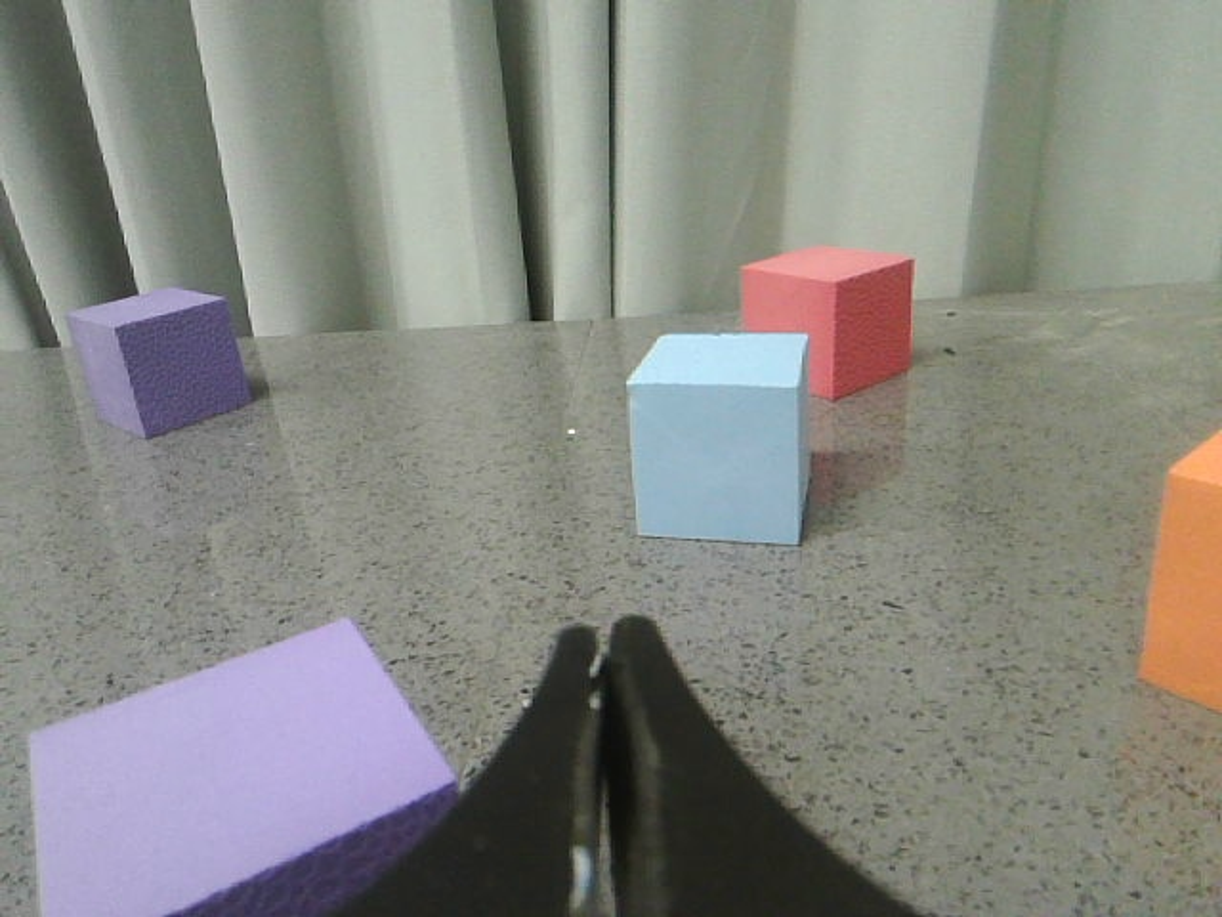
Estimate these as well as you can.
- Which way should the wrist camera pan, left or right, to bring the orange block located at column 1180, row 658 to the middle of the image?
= right
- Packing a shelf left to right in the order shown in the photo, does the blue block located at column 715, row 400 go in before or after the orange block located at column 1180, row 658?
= before
